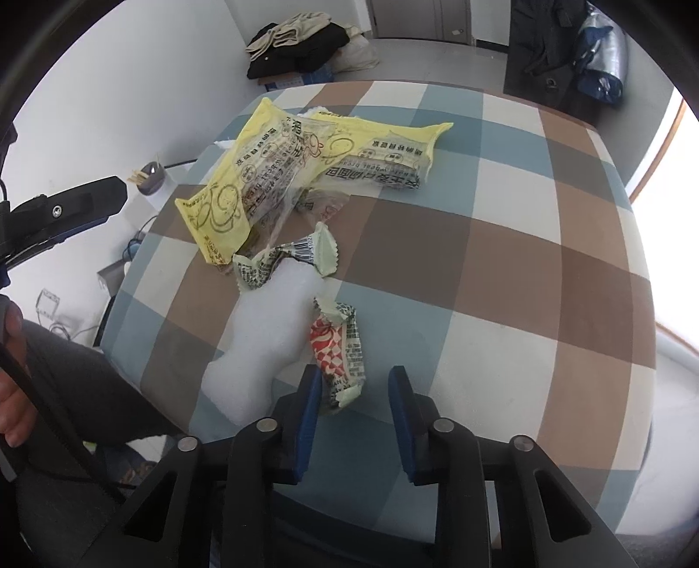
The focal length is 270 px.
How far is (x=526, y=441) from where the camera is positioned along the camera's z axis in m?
0.064

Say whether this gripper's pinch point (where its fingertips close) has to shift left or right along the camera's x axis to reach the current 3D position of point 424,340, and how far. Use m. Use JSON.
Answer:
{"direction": "right", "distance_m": 0.033}

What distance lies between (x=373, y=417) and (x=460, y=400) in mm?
43

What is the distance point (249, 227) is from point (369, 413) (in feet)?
0.450

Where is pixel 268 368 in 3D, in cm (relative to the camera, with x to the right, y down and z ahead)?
(-4.4, 3.2, 12.7)

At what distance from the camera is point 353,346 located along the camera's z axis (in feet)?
0.423

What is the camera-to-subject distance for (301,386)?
9.8cm

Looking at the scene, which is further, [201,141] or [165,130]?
[201,141]

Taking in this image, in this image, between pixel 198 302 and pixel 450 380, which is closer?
pixel 450 380

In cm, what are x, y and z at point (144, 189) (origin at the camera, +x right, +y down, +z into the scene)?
(-68.7, -37.2, 61.5)

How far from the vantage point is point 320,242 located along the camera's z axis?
5.89 inches

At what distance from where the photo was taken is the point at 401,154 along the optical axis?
0.176m

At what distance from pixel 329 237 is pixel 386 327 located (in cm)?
6.1

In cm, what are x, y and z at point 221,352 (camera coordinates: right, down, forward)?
(-8.4, 3.0, 15.1)

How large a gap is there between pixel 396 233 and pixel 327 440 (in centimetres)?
12.2

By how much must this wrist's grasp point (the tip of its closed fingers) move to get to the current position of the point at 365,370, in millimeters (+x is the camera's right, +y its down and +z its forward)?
(4, -3, 3)

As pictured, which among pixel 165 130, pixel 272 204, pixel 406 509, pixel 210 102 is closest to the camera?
pixel 406 509

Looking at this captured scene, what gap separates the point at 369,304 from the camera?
0.145 m

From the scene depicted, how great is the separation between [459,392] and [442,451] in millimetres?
56

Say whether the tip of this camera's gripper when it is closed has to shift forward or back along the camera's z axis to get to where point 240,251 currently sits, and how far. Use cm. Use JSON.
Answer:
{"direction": "forward", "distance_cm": 4.1}

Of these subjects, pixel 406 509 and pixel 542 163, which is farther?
pixel 542 163

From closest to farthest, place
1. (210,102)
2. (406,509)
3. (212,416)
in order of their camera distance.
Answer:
(406,509), (212,416), (210,102)

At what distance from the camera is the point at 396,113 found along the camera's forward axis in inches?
8.09

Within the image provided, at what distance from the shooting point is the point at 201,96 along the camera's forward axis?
739 mm

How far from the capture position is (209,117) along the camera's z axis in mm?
830

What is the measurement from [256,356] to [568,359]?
163 millimetres

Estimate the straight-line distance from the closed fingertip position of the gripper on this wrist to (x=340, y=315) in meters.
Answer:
0.032
